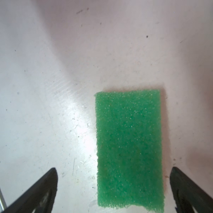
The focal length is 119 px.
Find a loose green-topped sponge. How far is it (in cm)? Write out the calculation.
Position in the image: (130, 147)
Opposite edges: (96, 152), (161, 151)
Size in pixels = √((161 - 96)² + (152 - 151)²) = 65 px
Real size ≈ 7.6 cm
Distance from the camera = focal length · real size / size in pixels = 119 · 7.6 / 65 = 13.9 cm
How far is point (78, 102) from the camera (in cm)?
15.5
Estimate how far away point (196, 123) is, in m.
0.133
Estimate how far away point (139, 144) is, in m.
0.138
